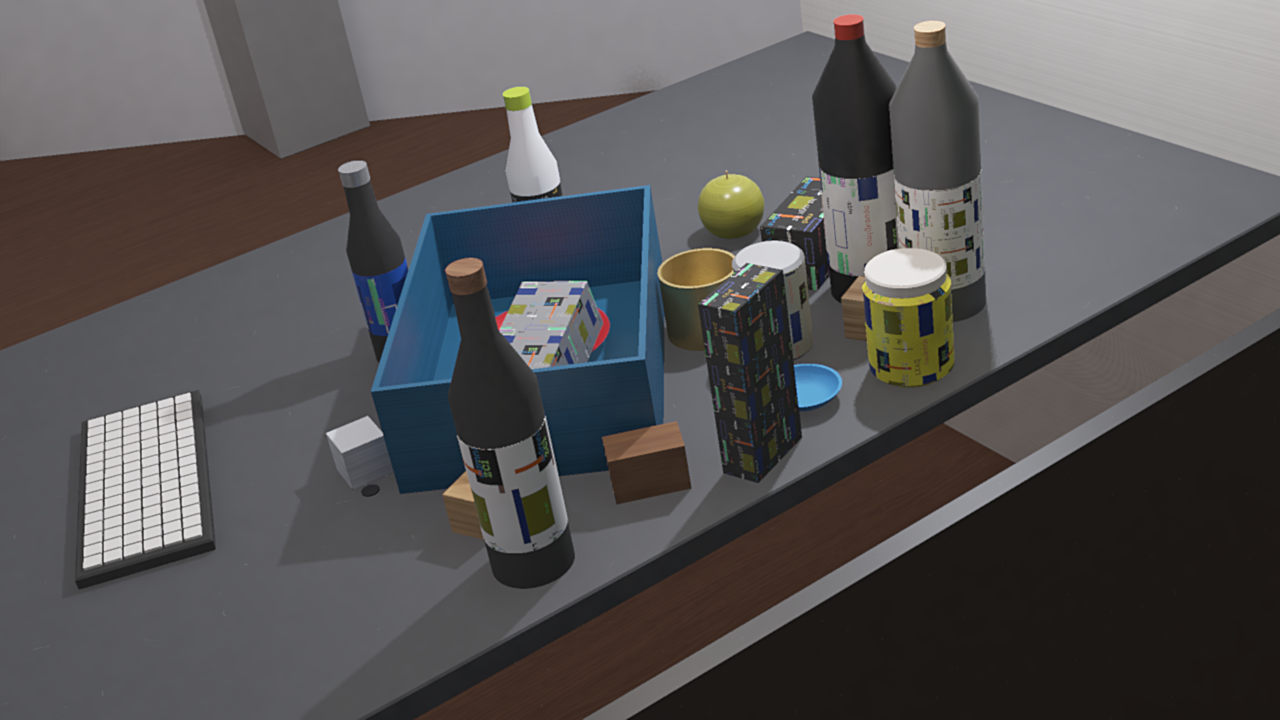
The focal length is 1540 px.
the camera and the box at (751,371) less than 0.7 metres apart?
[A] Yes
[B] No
[B] No
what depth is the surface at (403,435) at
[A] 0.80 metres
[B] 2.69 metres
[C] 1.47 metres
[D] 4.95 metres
[C] 1.47 metres
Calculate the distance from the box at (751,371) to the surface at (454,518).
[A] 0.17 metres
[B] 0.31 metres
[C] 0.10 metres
[B] 0.31 metres
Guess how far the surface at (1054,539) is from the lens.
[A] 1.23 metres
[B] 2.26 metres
[A] 1.23 metres
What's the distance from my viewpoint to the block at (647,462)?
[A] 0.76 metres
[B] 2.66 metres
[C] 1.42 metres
[C] 1.42 metres
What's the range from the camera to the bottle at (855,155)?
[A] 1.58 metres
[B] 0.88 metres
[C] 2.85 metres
[A] 1.58 metres
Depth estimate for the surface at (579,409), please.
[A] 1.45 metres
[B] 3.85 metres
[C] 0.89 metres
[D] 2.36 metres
[A] 1.45 metres
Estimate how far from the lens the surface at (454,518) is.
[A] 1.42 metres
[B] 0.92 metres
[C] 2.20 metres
[A] 1.42 metres
